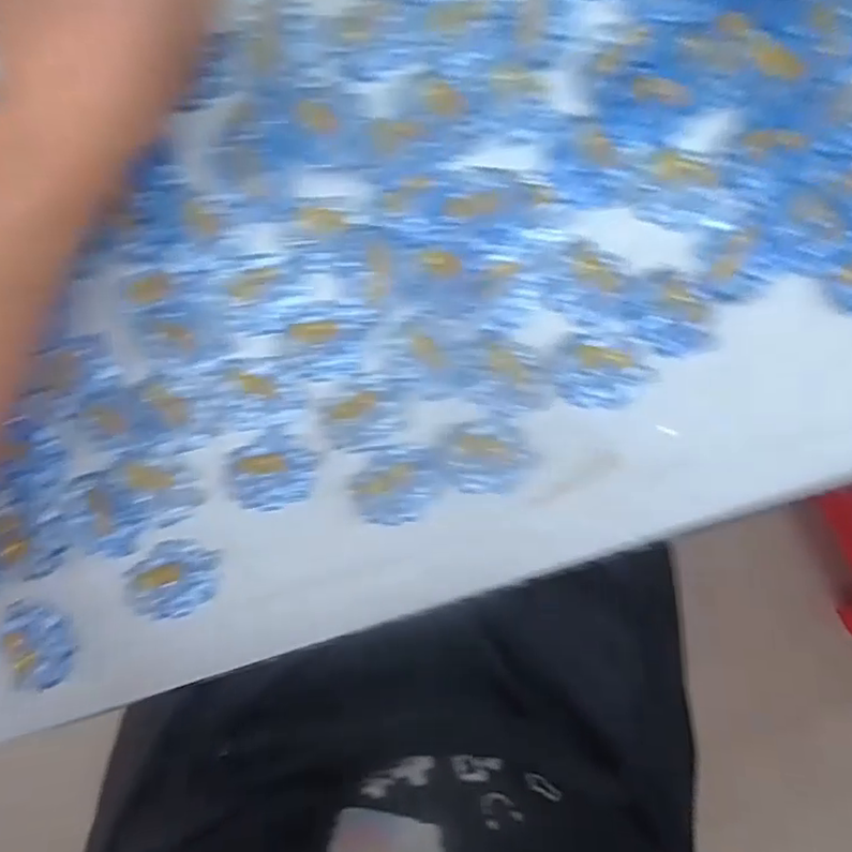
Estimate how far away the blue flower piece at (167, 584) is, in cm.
28.8
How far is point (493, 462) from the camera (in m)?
0.280
